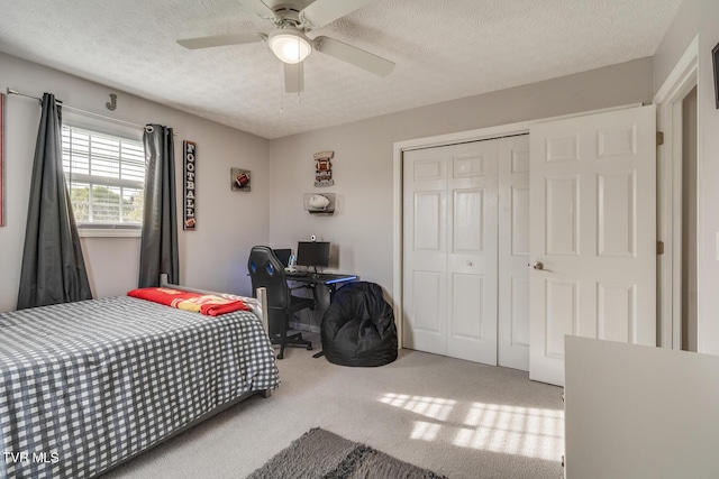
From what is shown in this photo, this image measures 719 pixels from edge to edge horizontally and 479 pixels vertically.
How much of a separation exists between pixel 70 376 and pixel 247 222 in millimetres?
2684

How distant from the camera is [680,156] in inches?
84.0

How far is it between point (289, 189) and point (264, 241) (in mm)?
746

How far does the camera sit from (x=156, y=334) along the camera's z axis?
183 centimetres

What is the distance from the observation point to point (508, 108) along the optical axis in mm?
2828

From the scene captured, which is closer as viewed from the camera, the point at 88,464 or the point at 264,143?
the point at 88,464

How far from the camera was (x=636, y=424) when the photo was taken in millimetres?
689

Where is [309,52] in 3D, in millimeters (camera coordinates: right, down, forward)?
(-266, -998, 1785)

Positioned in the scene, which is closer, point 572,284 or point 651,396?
point 651,396

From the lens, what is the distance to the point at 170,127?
3.23 meters

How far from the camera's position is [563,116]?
8.48 feet

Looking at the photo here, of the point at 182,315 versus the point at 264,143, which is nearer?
the point at 182,315

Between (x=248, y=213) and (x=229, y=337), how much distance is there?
219 cm

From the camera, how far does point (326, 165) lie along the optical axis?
3.81m

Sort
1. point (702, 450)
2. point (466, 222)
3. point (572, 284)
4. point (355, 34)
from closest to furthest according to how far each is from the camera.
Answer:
point (702, 450), point (355, 34), point (572, 284), point (466, 222)

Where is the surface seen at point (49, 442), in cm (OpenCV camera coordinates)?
(-128, 84, 139)

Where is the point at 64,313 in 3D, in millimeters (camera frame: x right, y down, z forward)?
(-1942, 488, 2211)

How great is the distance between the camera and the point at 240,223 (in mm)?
3953

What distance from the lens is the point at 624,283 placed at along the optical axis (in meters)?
2.30

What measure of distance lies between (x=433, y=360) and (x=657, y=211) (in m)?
2.04

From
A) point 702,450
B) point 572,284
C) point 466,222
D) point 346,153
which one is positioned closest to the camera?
point 702,450

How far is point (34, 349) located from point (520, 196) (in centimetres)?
324

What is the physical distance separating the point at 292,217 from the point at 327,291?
40.4 inches
